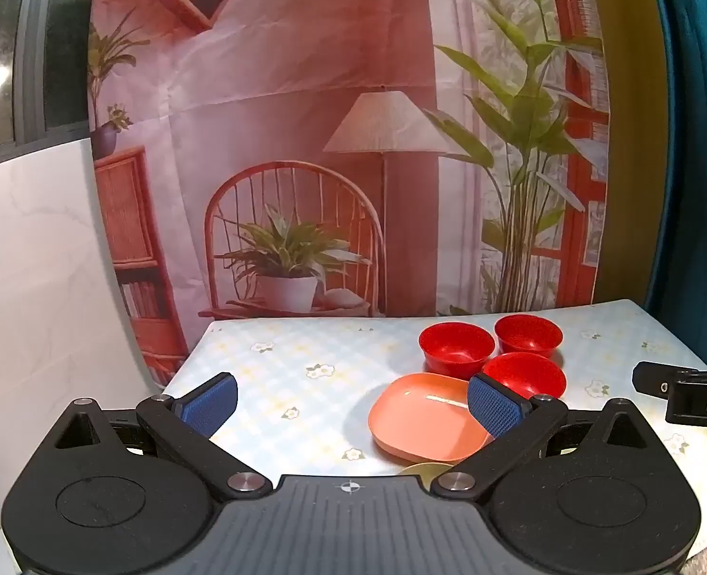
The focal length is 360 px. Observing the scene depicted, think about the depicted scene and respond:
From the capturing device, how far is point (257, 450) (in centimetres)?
41.2

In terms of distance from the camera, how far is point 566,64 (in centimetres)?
53.8

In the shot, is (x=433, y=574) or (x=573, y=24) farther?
(x=573, y=24)

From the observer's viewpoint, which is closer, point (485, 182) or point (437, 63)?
point (437, 63)

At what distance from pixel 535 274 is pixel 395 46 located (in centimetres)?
56.7

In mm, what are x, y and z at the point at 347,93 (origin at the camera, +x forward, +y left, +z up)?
(632, 12, 382)

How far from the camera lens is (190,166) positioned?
723 mm

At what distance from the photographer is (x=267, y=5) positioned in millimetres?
561

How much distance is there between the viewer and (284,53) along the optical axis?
607mm

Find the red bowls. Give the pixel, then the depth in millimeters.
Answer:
[456, 349], 572 millimeters

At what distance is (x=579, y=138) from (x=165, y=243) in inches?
39.27

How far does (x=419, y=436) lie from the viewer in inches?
16.60

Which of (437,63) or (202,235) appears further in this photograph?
(202,235)

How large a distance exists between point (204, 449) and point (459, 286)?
0.76 m

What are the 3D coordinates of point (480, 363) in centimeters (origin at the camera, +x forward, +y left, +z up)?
(48.5, -18.3, -10.8)

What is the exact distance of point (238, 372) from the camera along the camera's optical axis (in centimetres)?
57.7

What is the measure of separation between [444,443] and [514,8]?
0.81 metres

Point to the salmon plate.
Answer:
(425, 420)

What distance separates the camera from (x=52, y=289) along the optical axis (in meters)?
0.78
